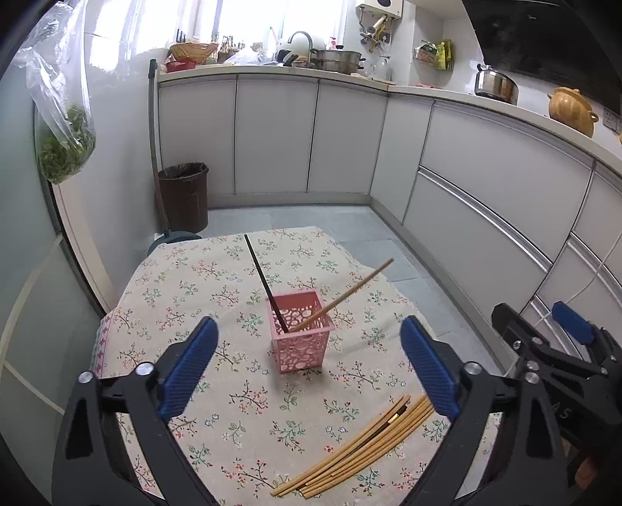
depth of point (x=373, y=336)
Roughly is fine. Roughly 39 cm.
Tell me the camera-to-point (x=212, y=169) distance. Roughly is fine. Roughly 112 cm.
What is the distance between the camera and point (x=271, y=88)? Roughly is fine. Roughly 95 cm.
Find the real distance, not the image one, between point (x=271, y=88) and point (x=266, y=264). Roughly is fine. Roughly 93 cm.
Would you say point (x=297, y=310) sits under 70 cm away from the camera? Yep.
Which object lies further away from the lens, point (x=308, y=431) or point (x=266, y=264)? Point (x=266, y=264).
